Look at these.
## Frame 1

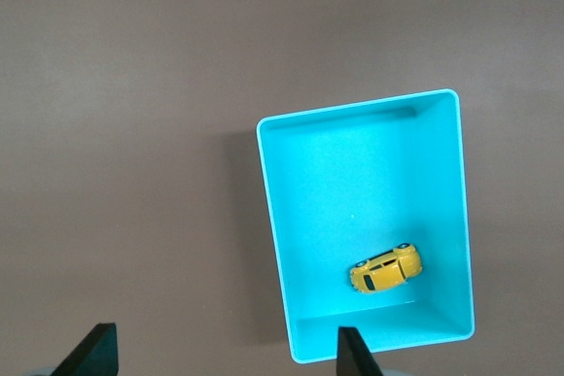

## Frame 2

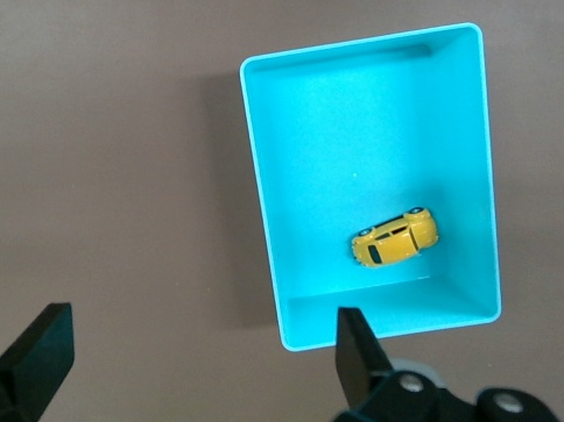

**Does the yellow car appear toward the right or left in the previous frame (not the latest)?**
right

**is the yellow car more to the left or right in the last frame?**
right

